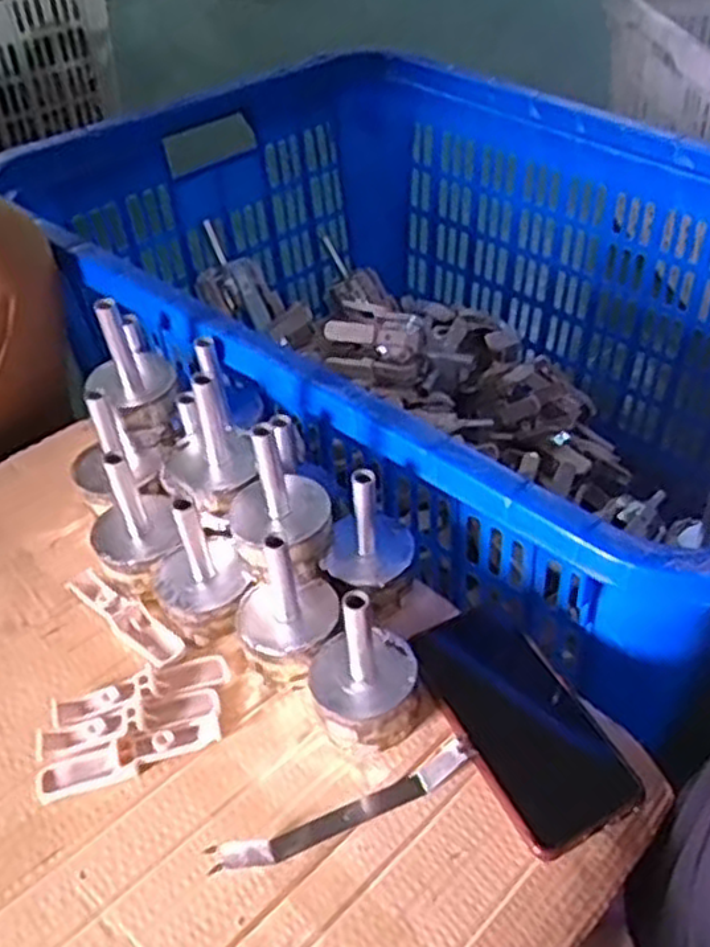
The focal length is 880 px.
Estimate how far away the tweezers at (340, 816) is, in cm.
48.5
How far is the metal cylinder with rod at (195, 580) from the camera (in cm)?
55.3
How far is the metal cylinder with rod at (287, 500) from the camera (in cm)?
53.8
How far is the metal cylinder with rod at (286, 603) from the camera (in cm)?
53.4
